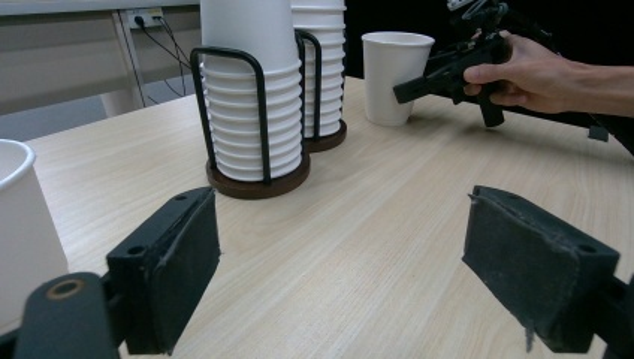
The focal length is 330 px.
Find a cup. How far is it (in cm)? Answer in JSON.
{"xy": [396, 50], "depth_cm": 38.6}
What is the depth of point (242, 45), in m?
0.246
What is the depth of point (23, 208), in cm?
16.8
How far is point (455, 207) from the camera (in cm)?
29.7
